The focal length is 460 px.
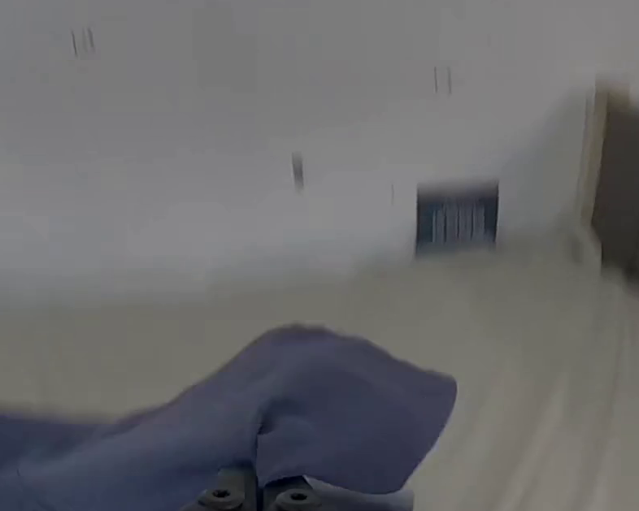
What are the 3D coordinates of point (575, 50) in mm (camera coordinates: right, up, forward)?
(518, 401, 780)

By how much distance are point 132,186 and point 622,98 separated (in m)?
0.902

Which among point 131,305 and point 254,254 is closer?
point 131,305

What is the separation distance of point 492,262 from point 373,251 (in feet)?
0.724

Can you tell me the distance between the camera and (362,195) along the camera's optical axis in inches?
33.23

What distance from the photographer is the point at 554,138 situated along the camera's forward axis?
852 millimetres

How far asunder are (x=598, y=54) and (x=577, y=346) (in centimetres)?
62.1

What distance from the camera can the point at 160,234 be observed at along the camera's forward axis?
2.677ft

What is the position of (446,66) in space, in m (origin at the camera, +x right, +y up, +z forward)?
(0.232, 0.334, 0.765)

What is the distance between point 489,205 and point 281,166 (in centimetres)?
42.2

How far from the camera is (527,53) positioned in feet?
2.529

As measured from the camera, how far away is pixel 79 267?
816 mm

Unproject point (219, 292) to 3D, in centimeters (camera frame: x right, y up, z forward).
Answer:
(-16.6, -6.1, 75.2)

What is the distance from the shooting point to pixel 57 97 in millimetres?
677

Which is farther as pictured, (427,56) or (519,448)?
(427,56)

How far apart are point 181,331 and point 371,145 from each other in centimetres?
45.4

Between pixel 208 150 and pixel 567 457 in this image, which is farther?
pixel 208 150

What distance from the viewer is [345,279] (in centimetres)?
76.6

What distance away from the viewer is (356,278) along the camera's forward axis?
771mm

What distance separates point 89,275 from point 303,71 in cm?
55.7

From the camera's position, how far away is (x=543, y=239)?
866mm

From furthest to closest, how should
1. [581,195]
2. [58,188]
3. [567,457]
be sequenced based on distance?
[581,195] > [58,188] > [567,457]

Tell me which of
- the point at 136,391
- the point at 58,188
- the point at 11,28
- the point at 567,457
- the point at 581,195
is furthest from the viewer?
the point at 581,195
